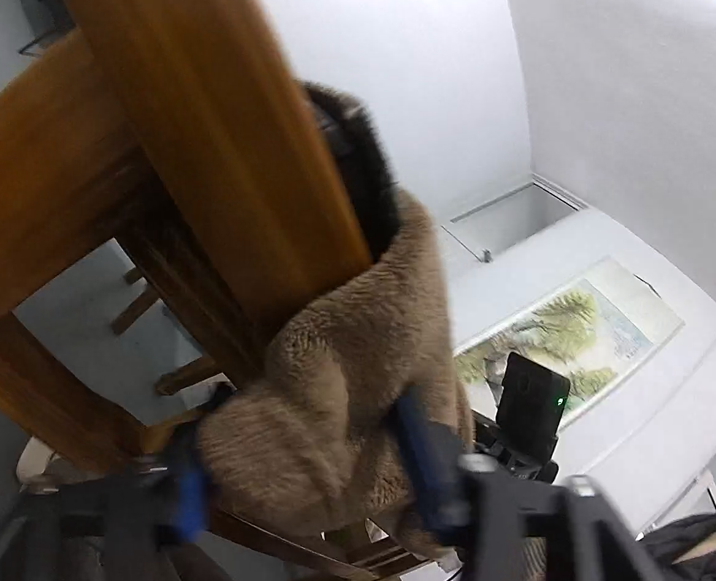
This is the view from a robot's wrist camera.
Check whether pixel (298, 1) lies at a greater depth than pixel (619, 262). nope
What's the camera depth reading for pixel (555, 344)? approximately 1.93 meters
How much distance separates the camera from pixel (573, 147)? approximately 2.52 meters
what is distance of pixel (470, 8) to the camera approximately 2.05 meters
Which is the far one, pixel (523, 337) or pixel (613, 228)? pixel (613, 228)
